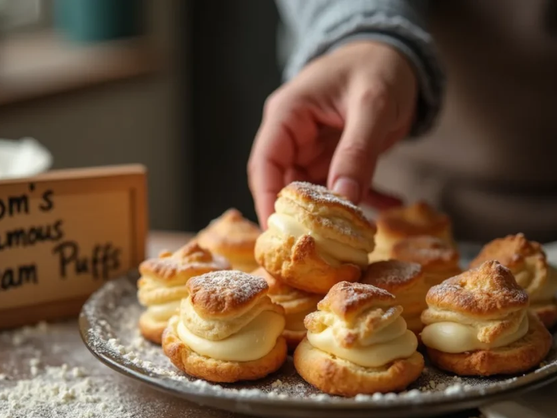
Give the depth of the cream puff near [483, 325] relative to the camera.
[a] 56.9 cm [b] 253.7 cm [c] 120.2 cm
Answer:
[a] 56.9 cm
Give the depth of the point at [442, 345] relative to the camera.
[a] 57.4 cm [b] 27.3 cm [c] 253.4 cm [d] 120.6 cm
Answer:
[a] 57.4 cm
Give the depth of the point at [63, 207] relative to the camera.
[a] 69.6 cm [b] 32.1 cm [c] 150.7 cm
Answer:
[a] 69.6 cm
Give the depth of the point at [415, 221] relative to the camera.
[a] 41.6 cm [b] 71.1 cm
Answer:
[b] 71.1 cm
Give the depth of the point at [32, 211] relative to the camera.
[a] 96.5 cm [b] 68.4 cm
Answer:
[b] 68.4 cm
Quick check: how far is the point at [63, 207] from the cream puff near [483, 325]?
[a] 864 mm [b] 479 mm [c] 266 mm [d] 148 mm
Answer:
[c] 266 mm
